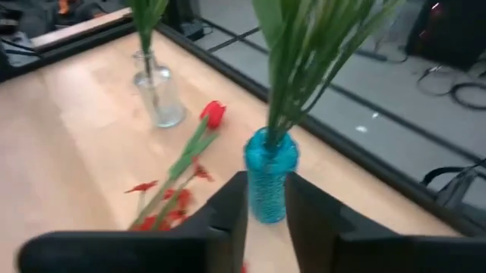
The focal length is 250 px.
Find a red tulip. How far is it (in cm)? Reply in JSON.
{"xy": [215, 109], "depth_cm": 40.4}
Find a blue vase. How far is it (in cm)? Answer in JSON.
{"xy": [269, 164], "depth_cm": 22.2}
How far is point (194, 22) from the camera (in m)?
2.279
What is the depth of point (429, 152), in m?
1.364
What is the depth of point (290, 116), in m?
0.190
